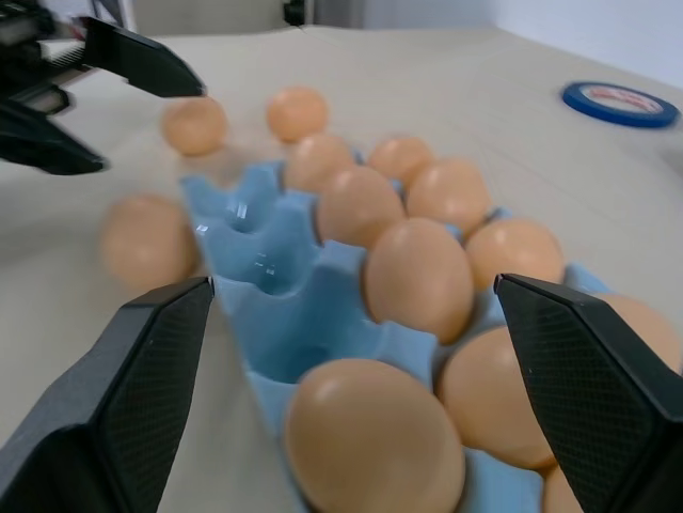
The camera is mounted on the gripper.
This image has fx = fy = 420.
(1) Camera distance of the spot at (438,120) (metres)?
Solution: Approximately 0.397 m.
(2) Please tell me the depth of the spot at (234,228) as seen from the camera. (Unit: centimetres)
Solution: Approximately 21.9 cm.
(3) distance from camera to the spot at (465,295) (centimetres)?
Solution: Approximately 15.3 cm.
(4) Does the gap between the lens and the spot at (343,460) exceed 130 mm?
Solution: No.
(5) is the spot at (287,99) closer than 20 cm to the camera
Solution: No.
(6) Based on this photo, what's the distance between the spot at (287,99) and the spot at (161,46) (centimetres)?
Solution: Approximately 10.8 cm.
